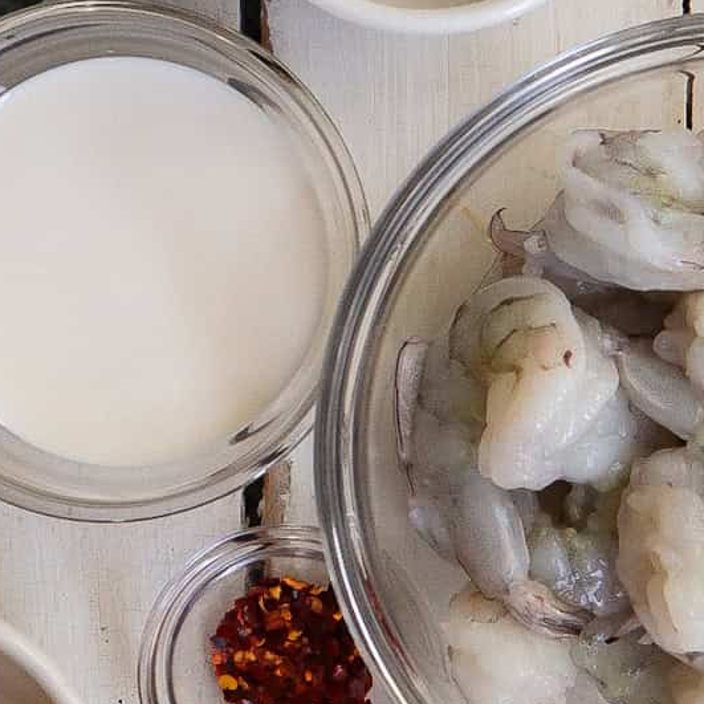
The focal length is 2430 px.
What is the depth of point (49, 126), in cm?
55.1
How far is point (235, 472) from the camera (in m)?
0.54
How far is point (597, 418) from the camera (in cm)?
47.1
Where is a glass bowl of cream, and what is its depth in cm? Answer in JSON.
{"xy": [105, 259], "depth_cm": 55.0}
